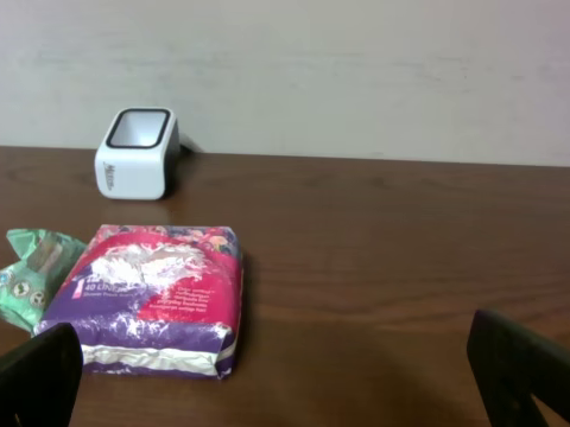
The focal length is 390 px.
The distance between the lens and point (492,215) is 47.2 centimetres.
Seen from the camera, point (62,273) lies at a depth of 31.4 centimetres.
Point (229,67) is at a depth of 54.8 centimetres.
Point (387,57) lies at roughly 52.9 centimetres from the camera.
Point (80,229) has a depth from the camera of 42.8 centimetres.
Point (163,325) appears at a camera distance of 24.4 centimetres.
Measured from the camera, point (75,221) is 44.2 centimetres away.
